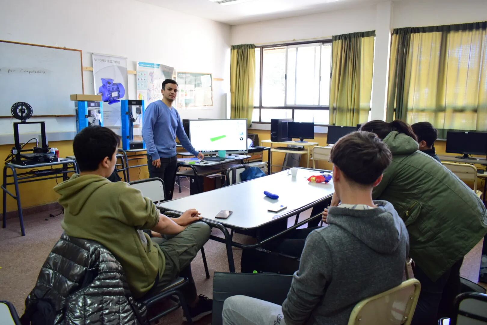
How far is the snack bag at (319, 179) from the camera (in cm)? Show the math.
Opposite edges: (307, 178), (331, 178)
True size: about 20.9 cm
Size in the image = 331 - 307 = 24 px
Focal length: about 350 px
Distance from the camera = focal length * true size / size in the image = 350 * 20.9 / 24 = 304.8 cm
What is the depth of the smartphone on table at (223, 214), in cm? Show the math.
Opposite edges: (215, 217), (232, 211)
True size: about 10.8 cm
Size in the image = sqrt((232 - 215)^2 + (217 - 211)^2) = 18 px
Distance from the camera = focal length * true size / size in the image = 350 * 10.8 / 18 = 210.0 cm
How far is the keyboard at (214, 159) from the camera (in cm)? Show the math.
Opposite edges: (203, 159), (225, 159)
True size: about 26.7 cm
Size in the image = 225 - 203 = 22 px
Distance from the camera = focal length * true size / size in the image = 350 * 26.7 / 22 = 424.8 cm
